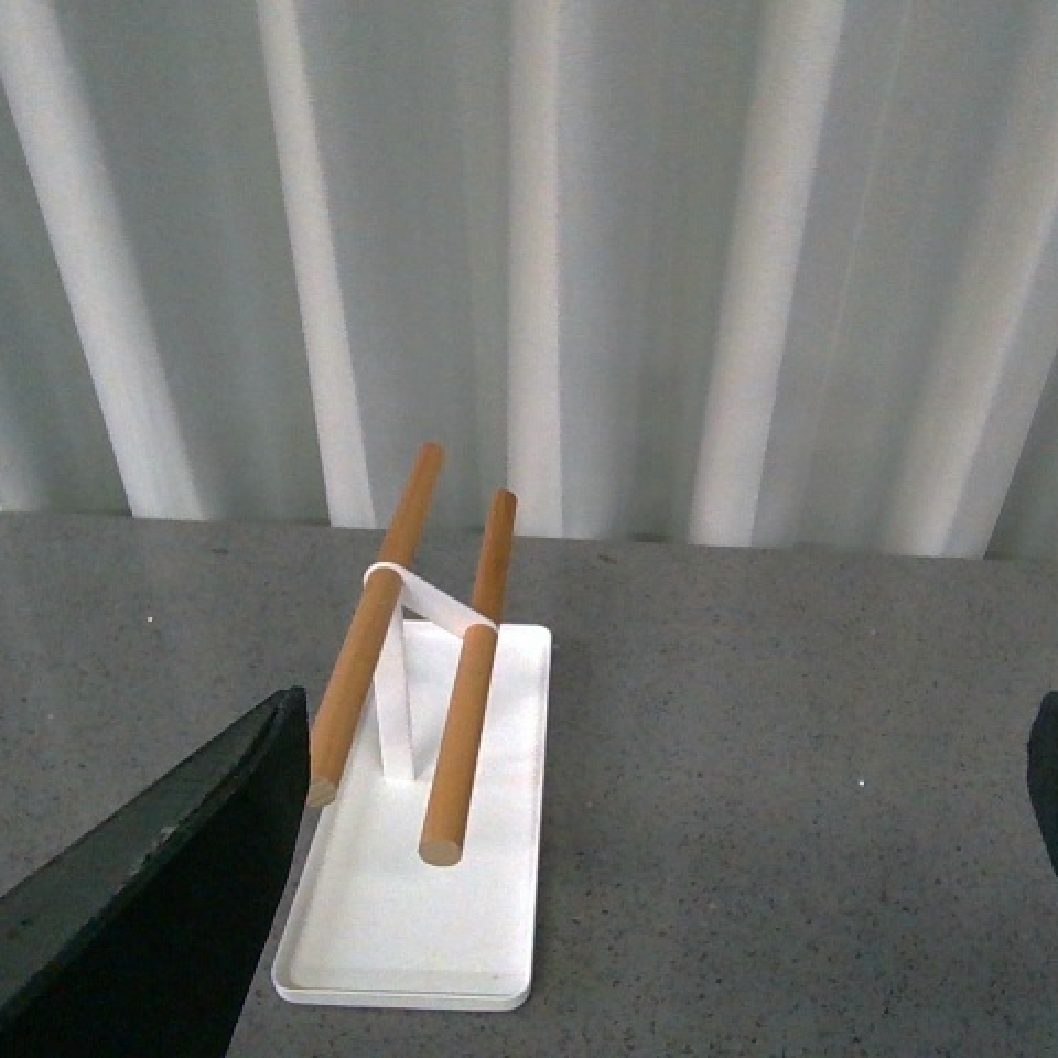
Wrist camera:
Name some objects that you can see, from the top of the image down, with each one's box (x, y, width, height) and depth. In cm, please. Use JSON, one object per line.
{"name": "brown wooden rod", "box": [306, 443, 137, 364], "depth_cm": 29.9}
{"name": "brown wooden rod", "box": [419, 489, 97, 377], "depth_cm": 31.1}
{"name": "white tray with stand", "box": [271, 566, 280, 446], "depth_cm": 39.2}

